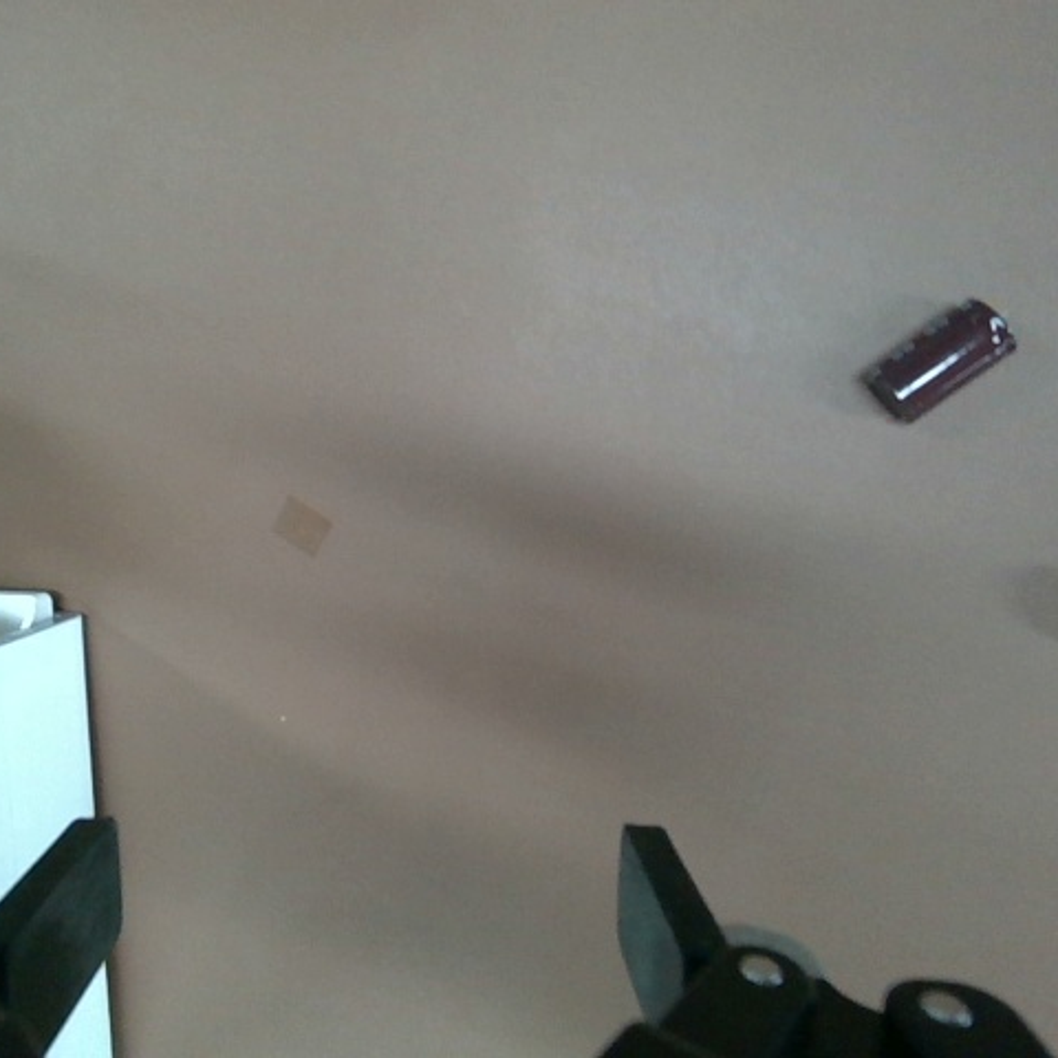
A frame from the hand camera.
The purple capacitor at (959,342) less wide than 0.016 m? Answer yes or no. No.
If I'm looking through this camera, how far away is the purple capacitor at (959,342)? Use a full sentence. From the look of it, the purple capacitor at (959,342) is 0.358 m from the camera.
